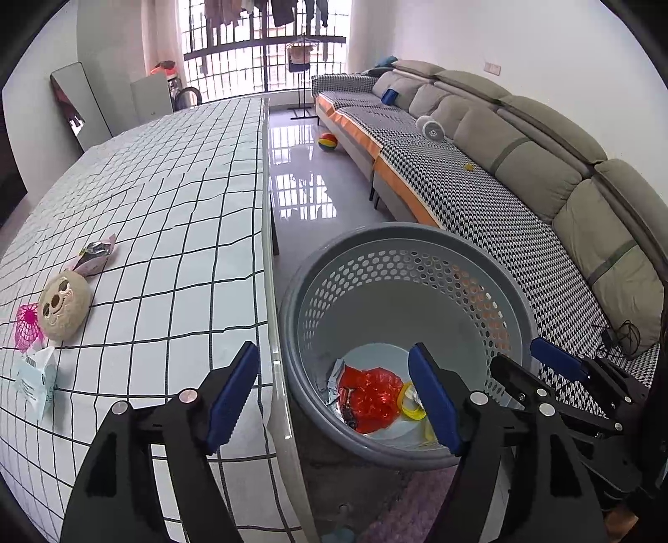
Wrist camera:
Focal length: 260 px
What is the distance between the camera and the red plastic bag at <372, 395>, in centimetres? Approximately 36.7 centimetres.
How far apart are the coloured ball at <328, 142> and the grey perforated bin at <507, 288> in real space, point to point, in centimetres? They're about 212.9 centimetres apart.
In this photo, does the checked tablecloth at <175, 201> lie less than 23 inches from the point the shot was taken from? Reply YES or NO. YES
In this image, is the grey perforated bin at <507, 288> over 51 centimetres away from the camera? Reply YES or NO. NO
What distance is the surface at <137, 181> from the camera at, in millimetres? It's 325 millimetres away.
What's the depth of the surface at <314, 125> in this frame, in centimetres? It's about 256.7 centimetres away.
